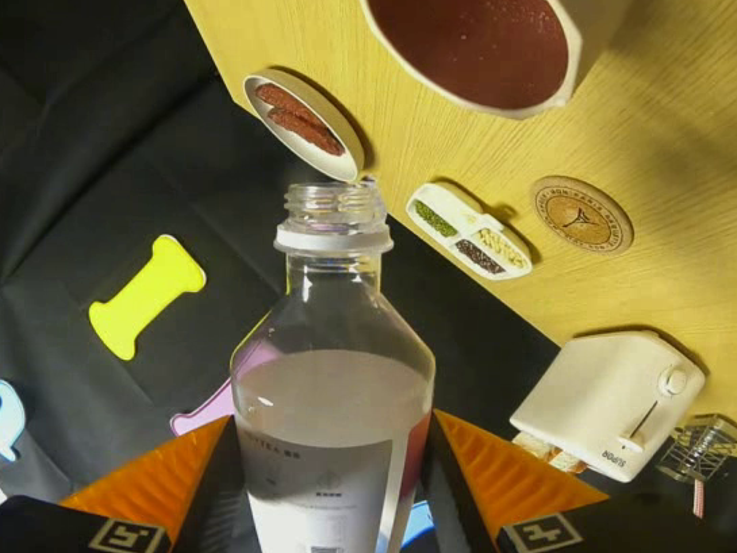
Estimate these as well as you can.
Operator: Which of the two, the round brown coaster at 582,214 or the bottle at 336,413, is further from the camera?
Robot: the round brown coaster
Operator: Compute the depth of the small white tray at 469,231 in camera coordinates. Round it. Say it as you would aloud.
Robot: nineteen inches
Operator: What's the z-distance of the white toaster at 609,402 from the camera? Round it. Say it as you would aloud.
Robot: fourteen inches
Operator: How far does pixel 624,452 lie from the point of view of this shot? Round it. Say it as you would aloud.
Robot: fourteen inches
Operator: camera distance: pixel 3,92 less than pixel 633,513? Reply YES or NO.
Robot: NO
